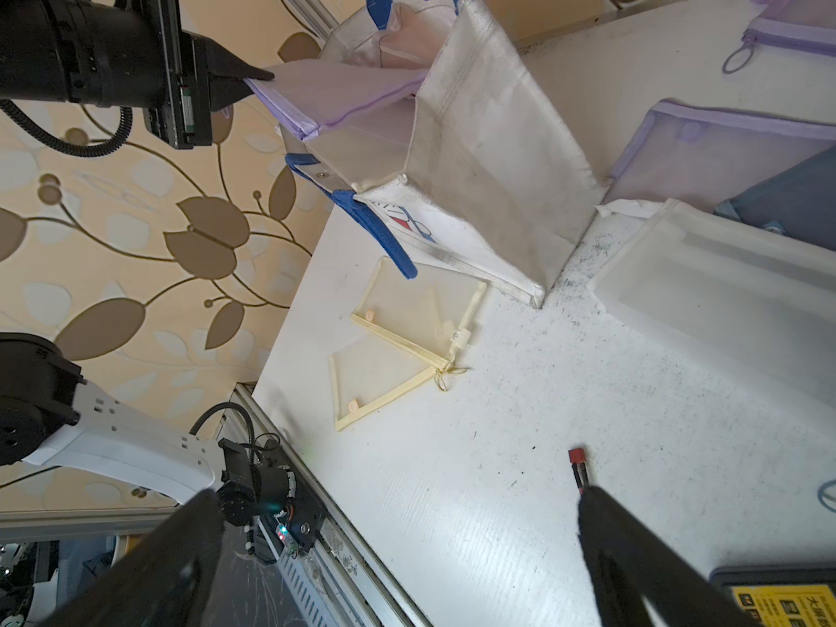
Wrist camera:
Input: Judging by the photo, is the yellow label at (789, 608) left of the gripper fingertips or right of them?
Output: Right.
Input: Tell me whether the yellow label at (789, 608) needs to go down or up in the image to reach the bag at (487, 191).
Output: Up.
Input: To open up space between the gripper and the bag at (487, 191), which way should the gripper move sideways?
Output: Left.
